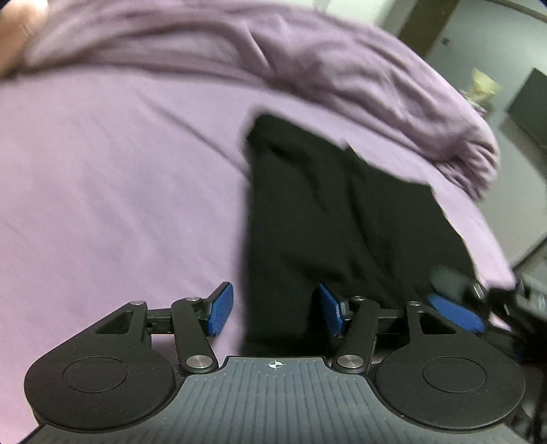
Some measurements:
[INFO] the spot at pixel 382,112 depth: 0.478 m
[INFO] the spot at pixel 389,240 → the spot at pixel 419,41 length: 3.452 m
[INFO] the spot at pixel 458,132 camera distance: 0.471 m
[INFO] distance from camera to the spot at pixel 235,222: 0.217 m
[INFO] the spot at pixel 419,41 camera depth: 2.154 m
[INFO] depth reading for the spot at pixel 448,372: 0.047 m
